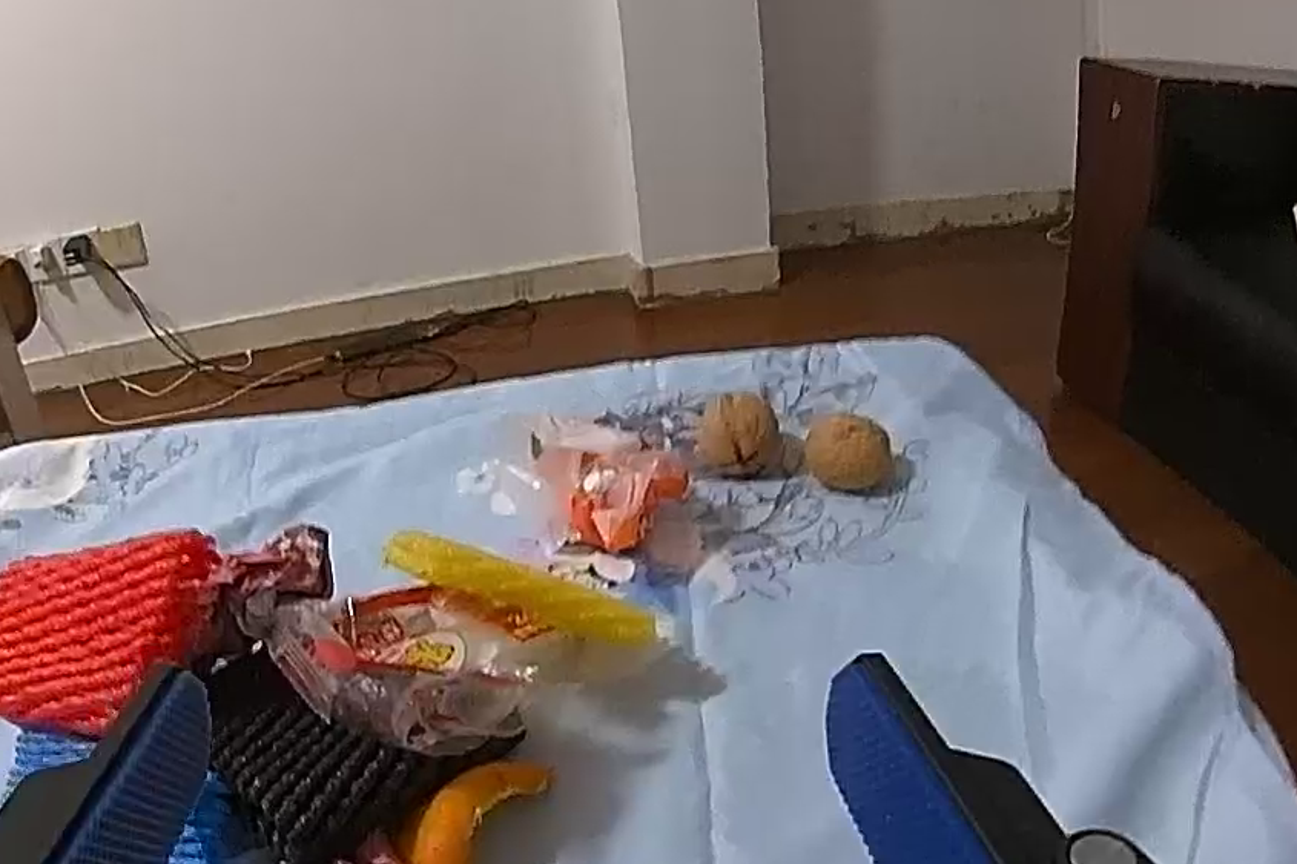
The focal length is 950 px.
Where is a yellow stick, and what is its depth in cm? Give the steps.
Location: (525, 596)
Edge pixels: (388, 540), (654, 640)
Size in pixels = sqrt((654 - 388)^2 + (640 - 540)^2) = 284 px
Actual size: about 8.8 cm
Depth = focal length * actual size / size in pixels = 950 * 8.8 / 284 = 29.4 cm
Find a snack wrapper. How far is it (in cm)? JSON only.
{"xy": [433, 665], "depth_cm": 24.3}
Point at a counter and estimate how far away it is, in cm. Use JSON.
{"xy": [1070, 611], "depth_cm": 28.0}
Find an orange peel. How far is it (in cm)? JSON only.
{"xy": [461, 820], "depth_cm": 23.1}
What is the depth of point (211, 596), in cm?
26.3
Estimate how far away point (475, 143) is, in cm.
179.0
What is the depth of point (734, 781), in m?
0.257
